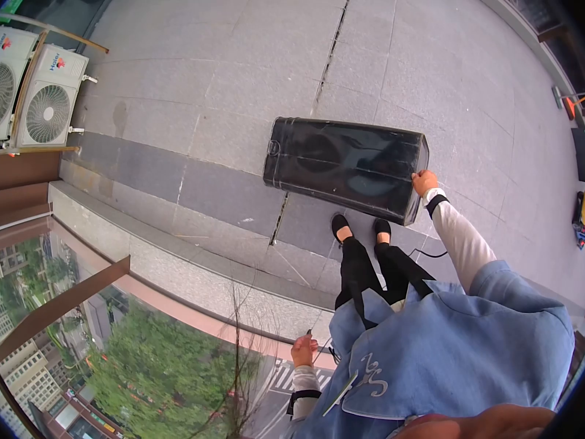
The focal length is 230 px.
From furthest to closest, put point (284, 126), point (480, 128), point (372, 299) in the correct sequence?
point (480, 128), point (284, 126), point (372, 299)

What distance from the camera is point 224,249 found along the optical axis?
1.23m

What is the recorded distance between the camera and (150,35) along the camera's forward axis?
3.086 feet

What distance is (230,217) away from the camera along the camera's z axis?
1.19 m

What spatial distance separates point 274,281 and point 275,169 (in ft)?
1.85

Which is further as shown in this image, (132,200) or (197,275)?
(132,200)

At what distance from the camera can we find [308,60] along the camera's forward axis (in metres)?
0.96

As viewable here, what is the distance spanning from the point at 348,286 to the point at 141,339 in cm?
964.9

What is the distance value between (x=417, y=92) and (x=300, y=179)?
85.2 cm

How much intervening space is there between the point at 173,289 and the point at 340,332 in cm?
97.5

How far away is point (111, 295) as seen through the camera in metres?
8.14

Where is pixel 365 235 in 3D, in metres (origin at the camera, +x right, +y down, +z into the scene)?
(0.365, 0.083, 1.087)

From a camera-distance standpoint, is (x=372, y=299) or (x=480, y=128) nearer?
(x=372, y=299)

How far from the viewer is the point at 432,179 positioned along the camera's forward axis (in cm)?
47.4

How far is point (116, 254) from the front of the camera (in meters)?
1.04

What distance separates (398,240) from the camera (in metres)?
1.06

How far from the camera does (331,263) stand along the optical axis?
1163mm

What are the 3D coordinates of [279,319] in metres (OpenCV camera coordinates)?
(-0.060, 0.513, 1.073)

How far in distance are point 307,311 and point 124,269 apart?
106.9 cm

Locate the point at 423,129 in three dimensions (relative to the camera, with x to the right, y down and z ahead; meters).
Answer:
(0.698, -0.465, 0.969)

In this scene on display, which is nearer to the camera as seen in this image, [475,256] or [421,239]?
[475,256]

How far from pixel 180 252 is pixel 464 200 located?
164.3 centimetres

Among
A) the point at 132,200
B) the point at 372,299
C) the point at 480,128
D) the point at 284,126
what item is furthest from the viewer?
the point at 132,200
